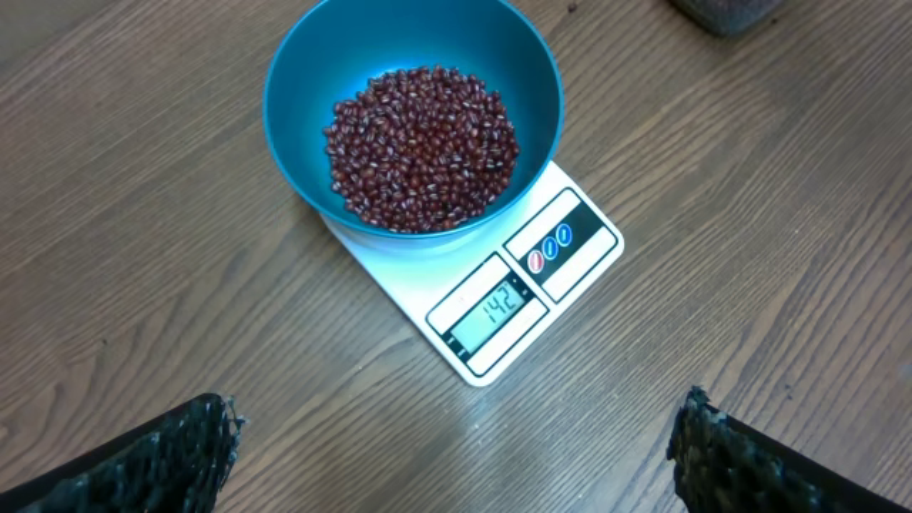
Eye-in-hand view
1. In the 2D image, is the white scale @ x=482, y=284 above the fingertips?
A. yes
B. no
A
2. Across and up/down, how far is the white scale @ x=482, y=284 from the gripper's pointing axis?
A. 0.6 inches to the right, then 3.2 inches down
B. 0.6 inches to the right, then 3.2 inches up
A
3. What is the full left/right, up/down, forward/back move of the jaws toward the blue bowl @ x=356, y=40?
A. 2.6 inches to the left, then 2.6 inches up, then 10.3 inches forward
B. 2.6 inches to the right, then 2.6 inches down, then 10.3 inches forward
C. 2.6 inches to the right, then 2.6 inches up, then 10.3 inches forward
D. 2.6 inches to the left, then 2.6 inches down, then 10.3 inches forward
A
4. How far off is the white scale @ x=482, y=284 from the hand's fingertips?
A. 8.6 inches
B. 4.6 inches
A
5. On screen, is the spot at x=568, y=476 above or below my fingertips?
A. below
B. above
A
